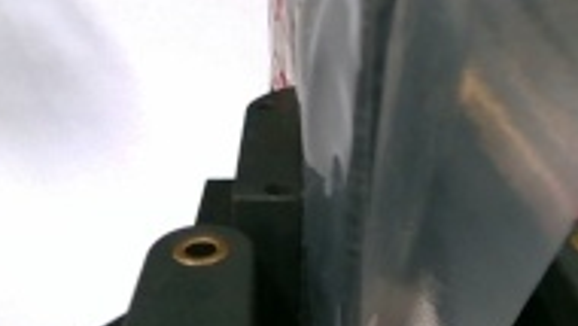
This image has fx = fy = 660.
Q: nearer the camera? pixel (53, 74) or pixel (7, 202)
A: pixel (7, 202)
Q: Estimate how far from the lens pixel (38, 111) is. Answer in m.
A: 0.511
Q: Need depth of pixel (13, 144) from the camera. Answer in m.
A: 0.486
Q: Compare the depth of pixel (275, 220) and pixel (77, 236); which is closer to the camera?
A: pixel (275, 220)
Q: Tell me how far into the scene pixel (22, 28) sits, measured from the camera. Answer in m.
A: 0.583
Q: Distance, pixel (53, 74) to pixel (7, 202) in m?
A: 0.136
